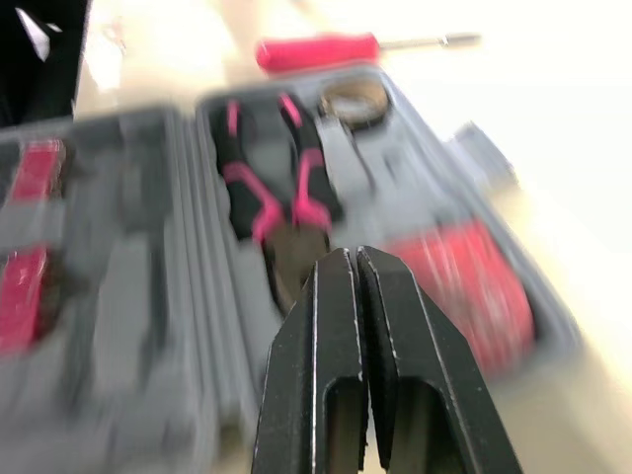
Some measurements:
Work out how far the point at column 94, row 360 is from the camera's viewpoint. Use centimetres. 13.9 centimetres.
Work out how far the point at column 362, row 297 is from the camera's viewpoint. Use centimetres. 7.6 centimetres.
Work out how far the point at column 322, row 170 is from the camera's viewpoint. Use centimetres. 18.9 centimetres.
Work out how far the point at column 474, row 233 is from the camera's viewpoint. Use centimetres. 16.0 centimetres.
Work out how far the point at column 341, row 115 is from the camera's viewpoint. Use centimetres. 22.5 centimetres.
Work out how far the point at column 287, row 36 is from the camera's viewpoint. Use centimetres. 31.0 centimetres.
